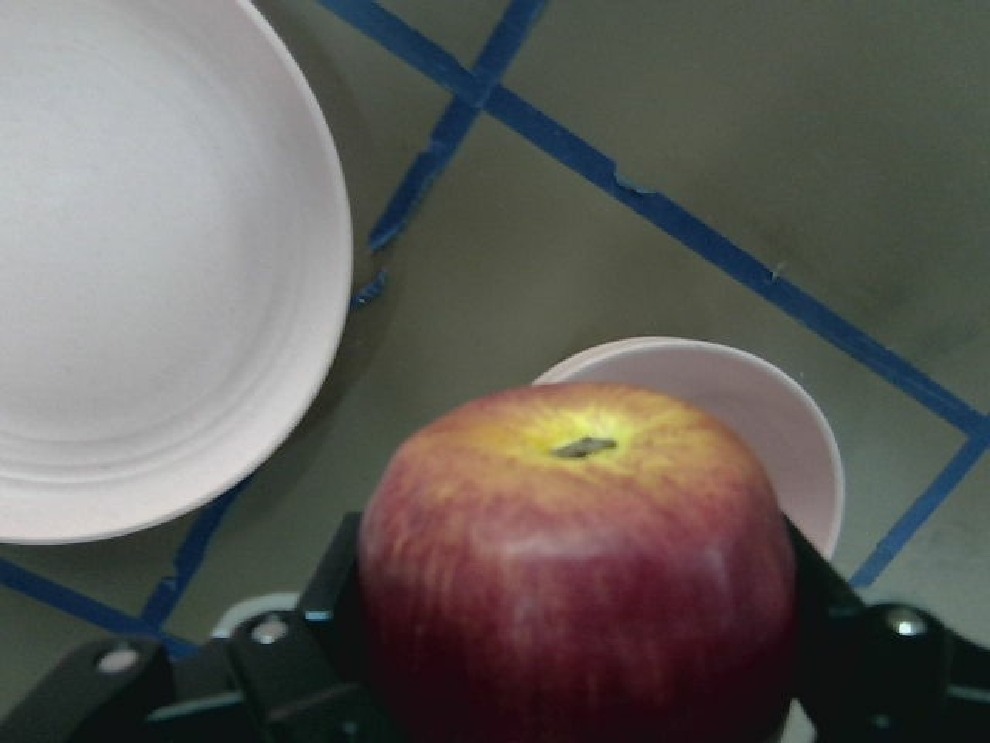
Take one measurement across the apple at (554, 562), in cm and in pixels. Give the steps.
Actual size ≈ 7.4 cm
Edge pixels: (359, 562), (794, 562)
Apparent size = 794 - 359 = 435 px
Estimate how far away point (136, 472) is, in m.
0.243
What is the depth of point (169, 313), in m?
0.238
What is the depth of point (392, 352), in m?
0.255
